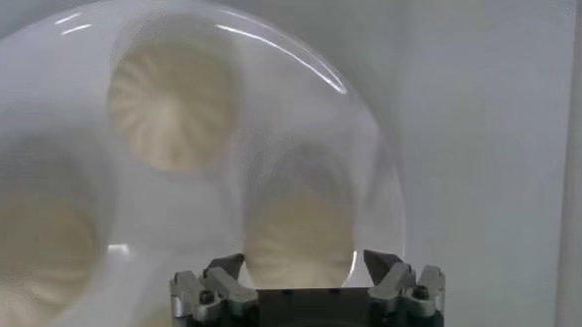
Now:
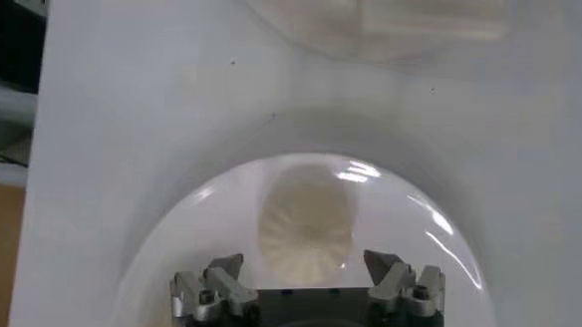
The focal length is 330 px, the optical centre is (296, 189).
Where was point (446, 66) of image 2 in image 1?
out of view
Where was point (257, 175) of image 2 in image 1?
[106, 28]
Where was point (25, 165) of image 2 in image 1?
out of view
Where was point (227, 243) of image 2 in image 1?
[76, 124]
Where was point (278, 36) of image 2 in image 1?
out of view
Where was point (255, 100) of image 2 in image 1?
out of view
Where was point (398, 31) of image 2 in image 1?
out of view
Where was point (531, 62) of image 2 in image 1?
out of view
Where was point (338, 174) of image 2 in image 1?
[217, 32]
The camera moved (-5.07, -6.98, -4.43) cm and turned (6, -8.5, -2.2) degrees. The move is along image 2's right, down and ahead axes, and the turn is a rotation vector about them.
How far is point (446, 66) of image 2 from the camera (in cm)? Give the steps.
In image 1: out of view, so can't triangulate
Depth ≈ 31.7 cm
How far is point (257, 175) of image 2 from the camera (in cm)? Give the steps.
In image 1: (106, 28)
Lens distortion: small
Corrected for the turn = (106, 28) rotated by (-6, 8.5, 2.2) degrees = (178, 72)
Shift in y = 72 − 175 = -103 px
Pixels from centre = 72 − 189 = -117 px
Depth = (focal length × move down − pixels from centre × move ahead) / shift = (330 × (-6.98) − (-117) × (-4.43)) / (-103) = (-2303.4 − 518.31) / (-103) = -2821.71 / (-103) = 27.4 cm
